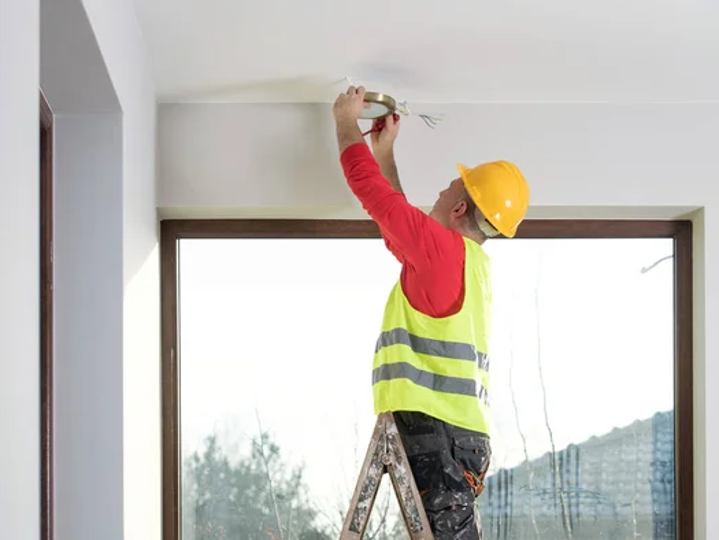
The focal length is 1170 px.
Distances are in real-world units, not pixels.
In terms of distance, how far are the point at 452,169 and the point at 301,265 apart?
0.64 m

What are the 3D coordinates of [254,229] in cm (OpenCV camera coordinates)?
(-36, -14, 401)

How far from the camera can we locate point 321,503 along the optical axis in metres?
4.02

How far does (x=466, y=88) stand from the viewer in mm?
3709

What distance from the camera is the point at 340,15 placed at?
3.01 meters

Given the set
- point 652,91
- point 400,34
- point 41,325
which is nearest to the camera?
point 41,325

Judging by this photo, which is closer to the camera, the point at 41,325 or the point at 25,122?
the point at 25,122

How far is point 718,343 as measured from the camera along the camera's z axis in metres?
3.90

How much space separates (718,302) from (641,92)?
0.74 meters

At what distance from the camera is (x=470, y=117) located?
3848 millimetres

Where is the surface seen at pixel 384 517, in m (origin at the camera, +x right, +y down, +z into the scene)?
(0.08, 0.85, 4.01)

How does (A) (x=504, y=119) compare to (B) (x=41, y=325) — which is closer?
(B) (x=41, y=325)

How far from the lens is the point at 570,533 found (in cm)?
411

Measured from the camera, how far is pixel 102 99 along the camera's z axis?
2.60 meters

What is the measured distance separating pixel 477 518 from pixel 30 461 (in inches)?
70.2

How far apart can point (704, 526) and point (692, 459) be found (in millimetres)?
249

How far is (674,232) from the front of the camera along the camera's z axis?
161 inches

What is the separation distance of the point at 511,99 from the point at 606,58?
18.3 inches

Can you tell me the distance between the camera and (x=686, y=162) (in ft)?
12.8

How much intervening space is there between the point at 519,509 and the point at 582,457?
0.94 feet

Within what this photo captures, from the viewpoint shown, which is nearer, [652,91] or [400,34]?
[400,34]

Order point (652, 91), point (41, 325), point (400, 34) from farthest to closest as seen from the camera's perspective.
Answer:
point (652, 91) → point (400, 34) → point (41, 325)

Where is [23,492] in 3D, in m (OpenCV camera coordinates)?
(-0.41, 0.27, 1.43)
